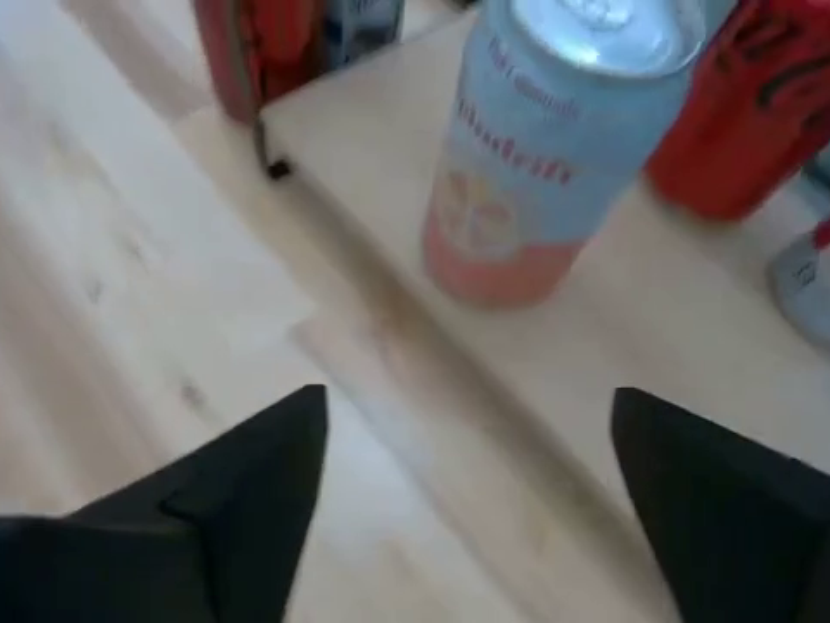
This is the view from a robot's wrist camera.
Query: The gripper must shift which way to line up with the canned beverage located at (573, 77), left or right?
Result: right
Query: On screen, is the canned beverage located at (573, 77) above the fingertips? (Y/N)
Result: Y
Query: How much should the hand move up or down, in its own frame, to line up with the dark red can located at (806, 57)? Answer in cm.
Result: up 7.2cm
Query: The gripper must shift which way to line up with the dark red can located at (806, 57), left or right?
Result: right
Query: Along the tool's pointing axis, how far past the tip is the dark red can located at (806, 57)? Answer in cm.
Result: 11.8cm
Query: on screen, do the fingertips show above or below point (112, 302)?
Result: below
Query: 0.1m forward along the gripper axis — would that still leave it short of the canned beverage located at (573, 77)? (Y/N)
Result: N
